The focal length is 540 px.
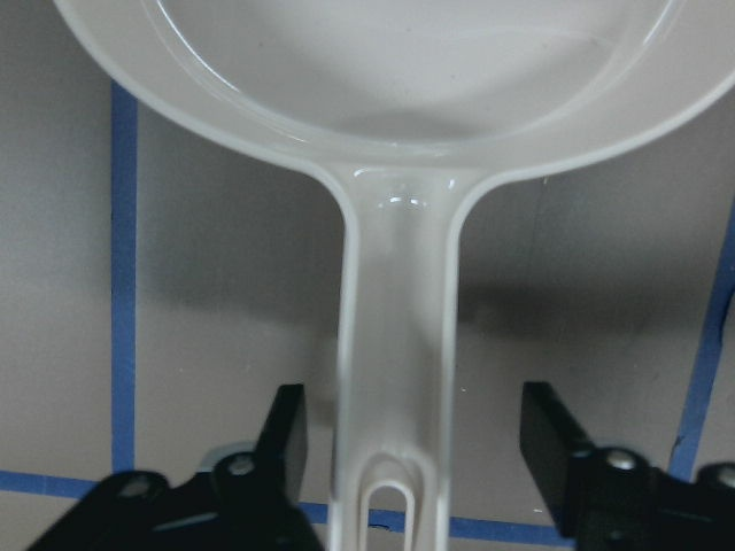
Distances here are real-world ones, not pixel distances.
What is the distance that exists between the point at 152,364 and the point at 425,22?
0.169 metres

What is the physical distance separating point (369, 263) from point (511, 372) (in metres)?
0.100

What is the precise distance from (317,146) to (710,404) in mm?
190

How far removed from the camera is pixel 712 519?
0.096m

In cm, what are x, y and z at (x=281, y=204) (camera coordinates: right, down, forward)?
(-3.6, -2.6, 20.6)

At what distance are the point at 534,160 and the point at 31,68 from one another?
7.22 inches

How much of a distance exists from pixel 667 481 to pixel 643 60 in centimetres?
14.3

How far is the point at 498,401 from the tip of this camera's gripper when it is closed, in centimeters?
7.4

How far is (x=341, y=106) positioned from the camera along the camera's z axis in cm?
19.5

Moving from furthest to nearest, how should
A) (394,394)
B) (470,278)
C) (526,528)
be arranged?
(526,528) > (470,278) > (394,394)

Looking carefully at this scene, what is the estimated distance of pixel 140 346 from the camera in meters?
0.217

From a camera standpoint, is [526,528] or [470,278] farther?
[526,528]

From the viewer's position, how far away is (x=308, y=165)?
0.484 feet

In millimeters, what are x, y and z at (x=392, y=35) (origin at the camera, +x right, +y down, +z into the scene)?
(5, -85, 190)

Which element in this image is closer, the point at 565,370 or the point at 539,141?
the point at 539,141

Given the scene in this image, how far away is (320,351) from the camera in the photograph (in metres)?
0.217

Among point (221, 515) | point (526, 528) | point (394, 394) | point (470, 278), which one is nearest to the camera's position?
point (221, 515)

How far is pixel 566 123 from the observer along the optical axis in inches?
7.43

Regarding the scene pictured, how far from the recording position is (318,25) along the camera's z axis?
190 millimetres

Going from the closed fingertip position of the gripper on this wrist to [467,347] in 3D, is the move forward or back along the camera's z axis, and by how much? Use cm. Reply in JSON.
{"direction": "forward", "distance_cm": 5.7}

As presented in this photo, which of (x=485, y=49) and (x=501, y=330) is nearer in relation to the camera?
(x=485, y=49)

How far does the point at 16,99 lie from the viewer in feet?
0.651

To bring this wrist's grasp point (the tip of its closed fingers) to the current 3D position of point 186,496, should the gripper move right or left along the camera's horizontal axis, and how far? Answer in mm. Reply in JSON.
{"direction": "left", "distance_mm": 48}

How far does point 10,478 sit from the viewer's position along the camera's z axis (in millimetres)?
229

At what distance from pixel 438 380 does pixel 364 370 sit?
0.79 inches

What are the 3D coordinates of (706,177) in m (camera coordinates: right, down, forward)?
(0.125, -0.037, 0.203)

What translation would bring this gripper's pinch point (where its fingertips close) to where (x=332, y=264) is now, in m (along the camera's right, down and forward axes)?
(-0.029, -0.042, 0.051)
